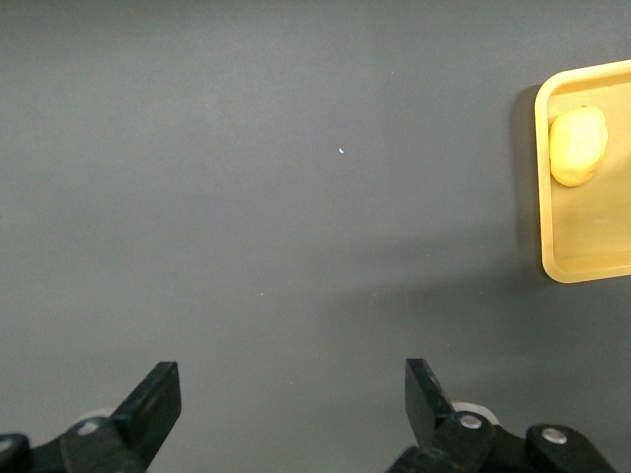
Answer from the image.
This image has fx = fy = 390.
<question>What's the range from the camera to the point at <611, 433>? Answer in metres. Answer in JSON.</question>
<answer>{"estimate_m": 0.574}</answer>
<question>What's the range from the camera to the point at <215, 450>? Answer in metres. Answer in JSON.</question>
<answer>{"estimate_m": 0.607}</answer>
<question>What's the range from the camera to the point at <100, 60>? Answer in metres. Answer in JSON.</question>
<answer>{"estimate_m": 0.495}</answer>
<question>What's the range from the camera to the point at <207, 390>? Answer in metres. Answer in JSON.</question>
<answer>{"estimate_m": 0.585}</answer>
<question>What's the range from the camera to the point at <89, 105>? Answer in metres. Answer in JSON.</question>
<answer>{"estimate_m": 0.507}</answer>
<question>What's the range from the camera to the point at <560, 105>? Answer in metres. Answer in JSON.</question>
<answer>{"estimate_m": 0.480}</answer>
